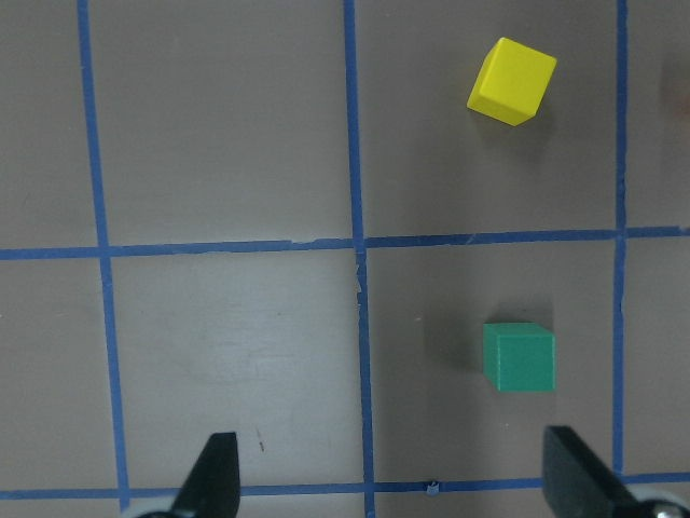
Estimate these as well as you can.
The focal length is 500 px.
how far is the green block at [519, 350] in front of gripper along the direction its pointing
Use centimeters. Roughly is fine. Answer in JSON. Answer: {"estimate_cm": 27}
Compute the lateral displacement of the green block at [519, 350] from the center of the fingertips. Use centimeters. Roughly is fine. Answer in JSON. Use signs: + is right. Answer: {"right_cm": 14}
